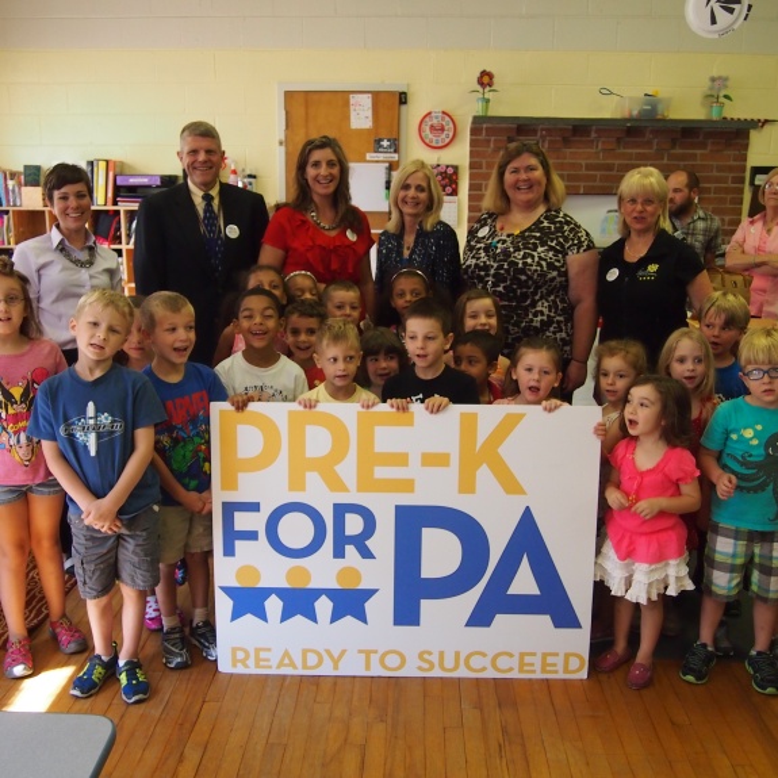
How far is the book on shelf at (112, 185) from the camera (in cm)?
578.1
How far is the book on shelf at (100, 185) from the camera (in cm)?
577.3
